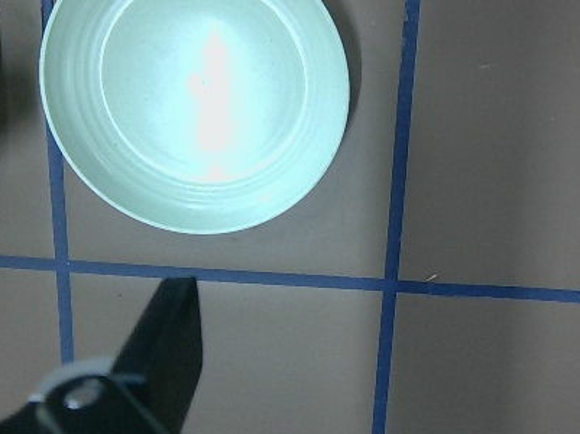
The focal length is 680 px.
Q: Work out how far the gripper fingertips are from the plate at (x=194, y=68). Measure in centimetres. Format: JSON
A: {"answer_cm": 31.6}
